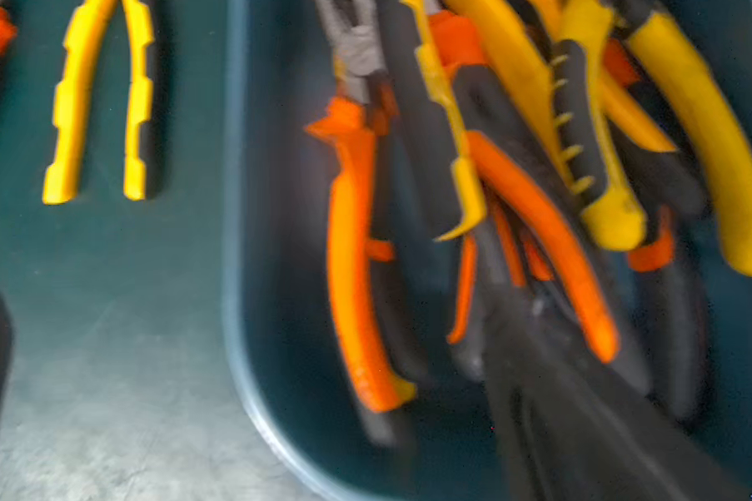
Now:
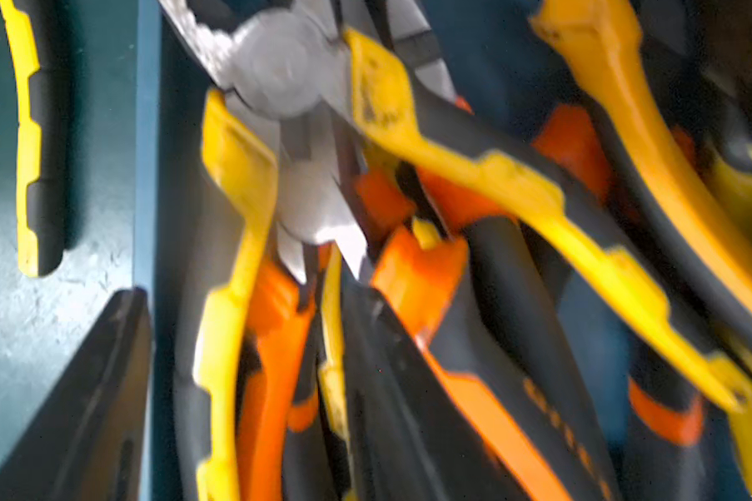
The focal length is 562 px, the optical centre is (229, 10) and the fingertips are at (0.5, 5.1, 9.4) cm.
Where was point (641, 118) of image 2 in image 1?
[556, 7]
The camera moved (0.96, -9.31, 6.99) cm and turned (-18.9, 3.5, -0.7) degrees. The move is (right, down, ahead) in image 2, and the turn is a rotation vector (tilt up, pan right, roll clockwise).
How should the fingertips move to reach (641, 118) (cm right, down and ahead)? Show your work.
Same point in image 1: (556, 7)
Lens distortion: small
With the camera's turn undone = (556, 7) rotated by (18.9, -3.5, 0.7) degrees = (529, -178)
Shift in y = -178 - 118 = -296 px
Pixels from centre = -178 - 10 = -188 px
Depth = (focal length * move down - pixels from centre * move ahead) / shift = (562 * (-9.31) - (-188) * 6.99) / (-296) = (-5232.22 - (-1314.12)) / (-296) = -3918.1 / (-296) = 13.2 cm
Right of the camera = (x - centre x) * depth / focal length = (641 - 229) * 13.2 / 562 = 9.7 cm
Down from the camera = (y - centre y) * depth / focal length = (118 - 10) * 13.2 / 562 = 2.5 cm
Offset = (right, down, depth) - fingertips = (9.7, 2.5, 13.2) - (0.5, 5.1, 9.4) = (9.2, -2.6, 3.8) cm
Between the fingers? no
